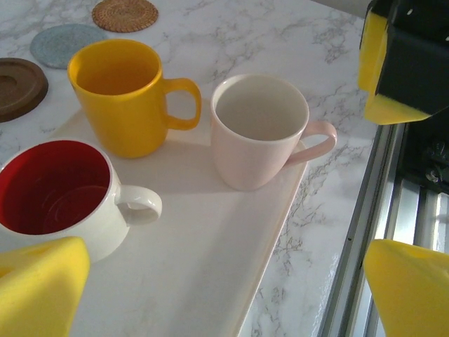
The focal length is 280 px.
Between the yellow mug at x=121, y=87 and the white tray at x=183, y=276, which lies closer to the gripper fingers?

That's the white tray.

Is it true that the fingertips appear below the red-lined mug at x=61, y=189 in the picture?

Yes.

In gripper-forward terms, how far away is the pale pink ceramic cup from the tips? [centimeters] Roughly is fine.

Roughly 18 cm.

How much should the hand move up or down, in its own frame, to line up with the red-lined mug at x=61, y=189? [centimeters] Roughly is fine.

Shift 7 cm down.

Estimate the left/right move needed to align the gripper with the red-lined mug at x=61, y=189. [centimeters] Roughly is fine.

Around 16 cm to the left.

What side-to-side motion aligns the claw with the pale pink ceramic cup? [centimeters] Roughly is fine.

Maybe 3 cm to the right.

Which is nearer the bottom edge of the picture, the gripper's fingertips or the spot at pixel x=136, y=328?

The spot at pixel x=136, y=328 is nearer the bottom of the picture than the gripper's fingertips.

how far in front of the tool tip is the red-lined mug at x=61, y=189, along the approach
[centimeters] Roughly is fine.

About 14 cm, forward only.

